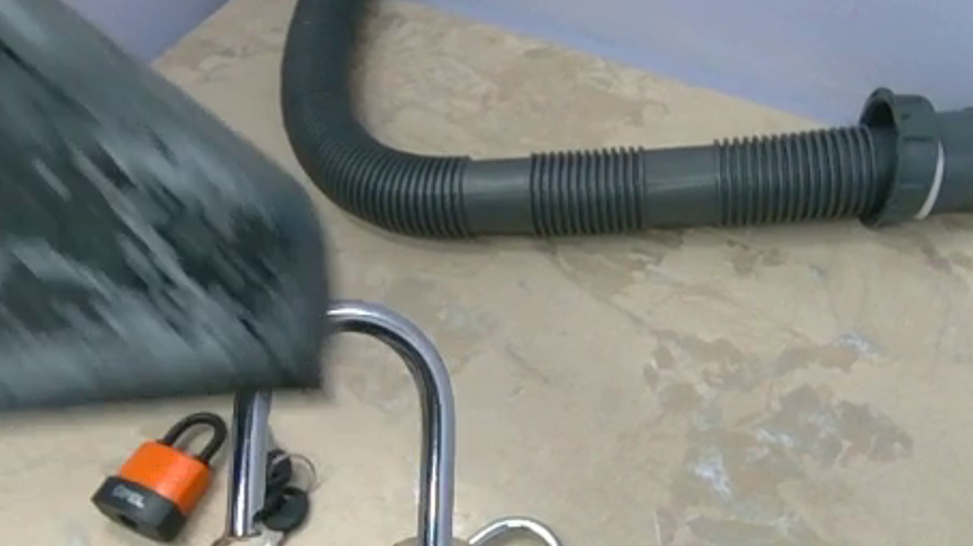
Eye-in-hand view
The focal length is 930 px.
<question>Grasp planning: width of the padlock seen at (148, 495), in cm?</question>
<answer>Around 4.3 cm.</answer>
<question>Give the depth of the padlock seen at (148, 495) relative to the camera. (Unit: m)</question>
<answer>Around 0.456 m.</answer>
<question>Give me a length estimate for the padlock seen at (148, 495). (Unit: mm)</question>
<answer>Around 73 mm.</answer>
